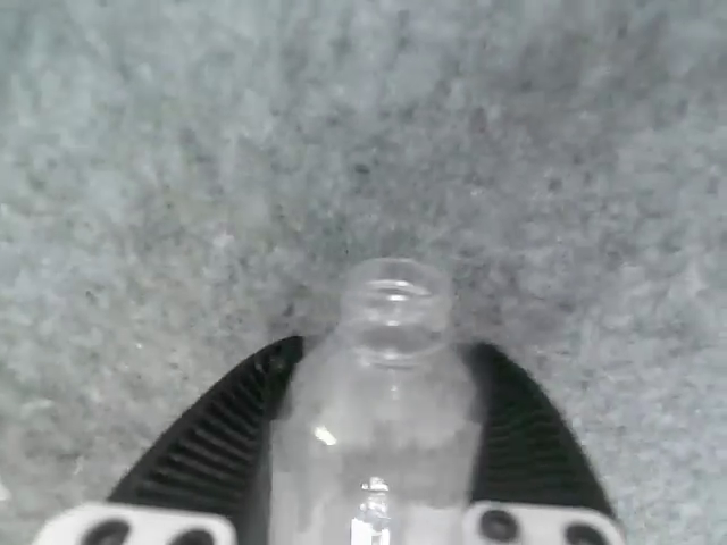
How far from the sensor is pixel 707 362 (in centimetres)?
12.3

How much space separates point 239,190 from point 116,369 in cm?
5.7

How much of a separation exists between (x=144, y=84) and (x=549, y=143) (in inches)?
3.18

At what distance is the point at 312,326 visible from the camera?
12.0 centimetres

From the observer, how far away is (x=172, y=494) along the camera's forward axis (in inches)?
3.26

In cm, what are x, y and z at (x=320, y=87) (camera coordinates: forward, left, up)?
(10.0, 1.0, 3.6)

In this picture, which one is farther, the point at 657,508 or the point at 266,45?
the point at 657,508

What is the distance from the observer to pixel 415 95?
0.100m

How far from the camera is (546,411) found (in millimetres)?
103

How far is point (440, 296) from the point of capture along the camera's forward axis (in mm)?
115

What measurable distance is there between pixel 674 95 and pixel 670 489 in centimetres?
10.4

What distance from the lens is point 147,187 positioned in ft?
0.356

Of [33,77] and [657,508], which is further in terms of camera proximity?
[657,508]

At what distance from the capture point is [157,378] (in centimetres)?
12.7

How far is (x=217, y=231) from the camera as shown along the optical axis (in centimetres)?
11.2

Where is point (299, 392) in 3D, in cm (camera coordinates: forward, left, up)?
(12.0, 1.7, -2.8)

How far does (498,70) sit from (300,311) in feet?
0.217

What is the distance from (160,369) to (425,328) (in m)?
0.066

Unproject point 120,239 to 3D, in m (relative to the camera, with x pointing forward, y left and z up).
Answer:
(0.113, 0.055, 0.008)

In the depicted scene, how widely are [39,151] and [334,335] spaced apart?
7.3 centimetres
